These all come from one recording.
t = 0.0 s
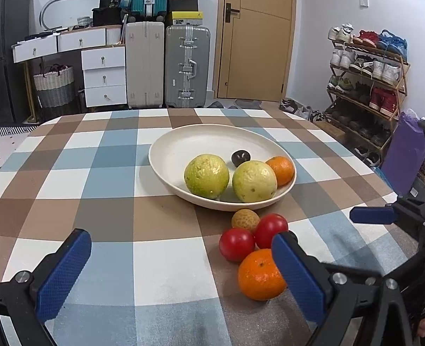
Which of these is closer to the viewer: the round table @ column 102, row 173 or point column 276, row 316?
point column 276, row 316
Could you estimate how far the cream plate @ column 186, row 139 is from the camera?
about 13.4 inches
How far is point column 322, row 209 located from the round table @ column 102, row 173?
about 11.6 inches
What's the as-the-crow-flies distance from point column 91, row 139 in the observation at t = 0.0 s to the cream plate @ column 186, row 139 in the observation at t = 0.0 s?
about 6.7 inches
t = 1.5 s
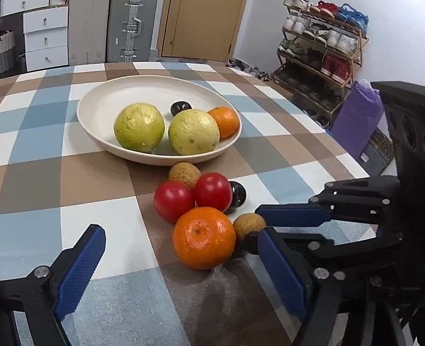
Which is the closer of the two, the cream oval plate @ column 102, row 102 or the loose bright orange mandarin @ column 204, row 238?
the loose bright orange mandarin
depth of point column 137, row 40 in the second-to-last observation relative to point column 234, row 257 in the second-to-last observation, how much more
about 43.4 inches
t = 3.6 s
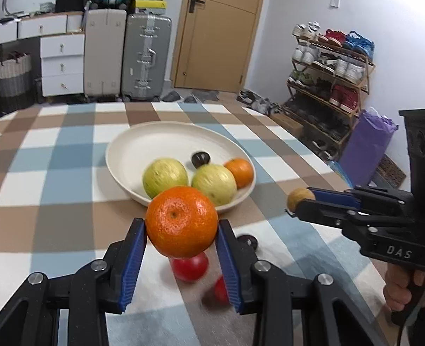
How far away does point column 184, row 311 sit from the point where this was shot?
about 5.8 inches
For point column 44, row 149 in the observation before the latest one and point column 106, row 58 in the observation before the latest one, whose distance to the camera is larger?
point column 106, row 58 in the observation before the latest one
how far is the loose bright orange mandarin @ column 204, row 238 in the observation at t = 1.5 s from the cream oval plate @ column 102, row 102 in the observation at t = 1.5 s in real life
about 8.7 inches
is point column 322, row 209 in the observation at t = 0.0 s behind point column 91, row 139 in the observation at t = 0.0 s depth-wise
no
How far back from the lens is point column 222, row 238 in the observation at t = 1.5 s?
about 5.0 inches
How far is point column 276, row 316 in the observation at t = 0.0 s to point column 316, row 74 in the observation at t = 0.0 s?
about 91.6 inches
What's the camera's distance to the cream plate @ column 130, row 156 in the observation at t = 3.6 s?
about 11.2 inches
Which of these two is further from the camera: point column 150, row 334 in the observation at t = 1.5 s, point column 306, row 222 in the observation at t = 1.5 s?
point column 306, row 222 in the observation at t = 1.5 s
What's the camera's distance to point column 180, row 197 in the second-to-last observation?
about 5.8 inches
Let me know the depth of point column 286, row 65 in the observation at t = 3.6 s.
about 75.3 inches
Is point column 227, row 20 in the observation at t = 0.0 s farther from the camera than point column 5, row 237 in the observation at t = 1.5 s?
yes
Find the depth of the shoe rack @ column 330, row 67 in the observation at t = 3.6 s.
about 48.8 inches
